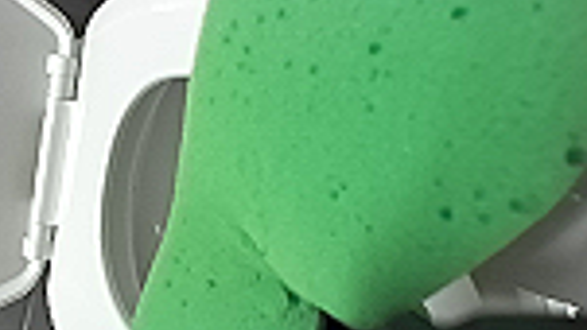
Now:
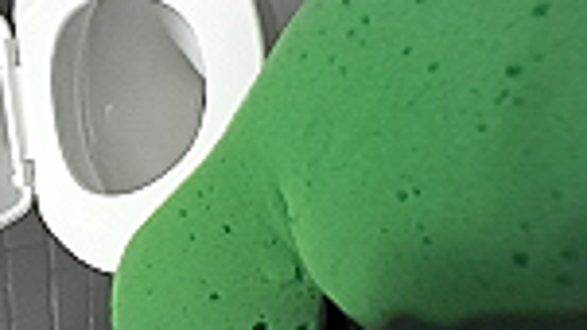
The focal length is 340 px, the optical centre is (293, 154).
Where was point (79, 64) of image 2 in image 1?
[153, 111]
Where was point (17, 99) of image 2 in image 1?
[59, 142]
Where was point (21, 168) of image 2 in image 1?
[37, 232]
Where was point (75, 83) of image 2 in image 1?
[141, 136]
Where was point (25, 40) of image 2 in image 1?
[92, 70]
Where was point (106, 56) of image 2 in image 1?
[187, 101]
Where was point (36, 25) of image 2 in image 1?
[116, 59]
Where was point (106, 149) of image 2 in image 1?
[154, 222]
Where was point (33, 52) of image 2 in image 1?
[99, 90]
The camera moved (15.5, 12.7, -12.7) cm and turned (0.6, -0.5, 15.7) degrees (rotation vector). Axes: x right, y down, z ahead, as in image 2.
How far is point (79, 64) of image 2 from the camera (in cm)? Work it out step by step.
Same point in image 1: (153, 111)
Lens distortion: small
Without the rotation = (153, 111) rotated by (-0.6, 0.5, -15.7) degrees = (151, 154)
Parallax in y = 154 - 64 = 90 px
Pixels from centre = 154 - 154 = 0 px
Depth = (focal length * move down - pixels from centre * move ahead) / parallax = (340 * 12.7 - 0 * (-12.7)) / 90 = (4318 - 0) / 90 = 4318 / 90 = 48.0 cm
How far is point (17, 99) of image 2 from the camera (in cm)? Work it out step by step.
Same point in image 1: (59, 142)
Lens distortion: small
Without the rotation = (59, 142) rotated by (-0.6, 0.5, -15.7) degrees = (69, 209)
Parallax in y = 209 - 99 = 110 px
Pixels from centre = 209 - 154 = 55 px
Depth = (focal length * move down - pixels from centre * move ahead) / parallax = (340 * 12.7 - 55 * (-12.7)) / 110 = (4318 - (-698.5)) / 110 = 5016.5 / 110 = 45.6 cm
